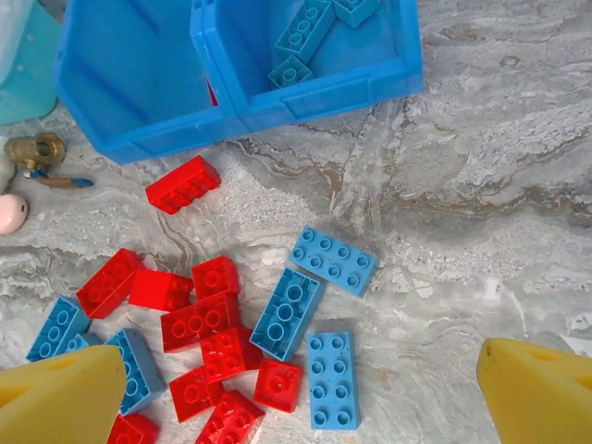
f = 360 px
### Work out whether the blue brick at column 278, row 333 or the brass fitting is the more distant one. Format: JSON
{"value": "brass fitting"}

### Please estimate the real-world length of the blue brick at column 278, row 333, taking its longest visible dimension. (in mm) Format: JSON
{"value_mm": 65}

### Measure the width of the blue brick at column 278, row 333 from the image. (in mm) Format: JSON
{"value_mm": 35}

